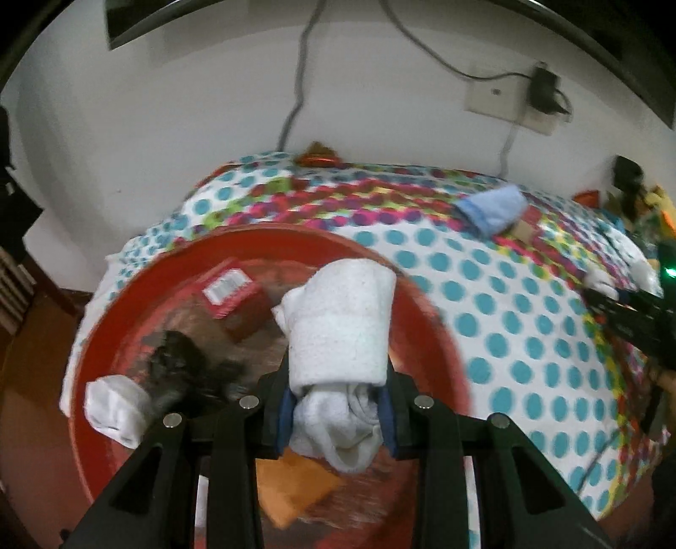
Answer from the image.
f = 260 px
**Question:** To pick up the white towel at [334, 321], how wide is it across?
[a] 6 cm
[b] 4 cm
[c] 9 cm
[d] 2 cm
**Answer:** [b] 4 cm

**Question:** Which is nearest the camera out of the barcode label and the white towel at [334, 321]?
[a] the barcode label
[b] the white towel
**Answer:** [b] the white towel

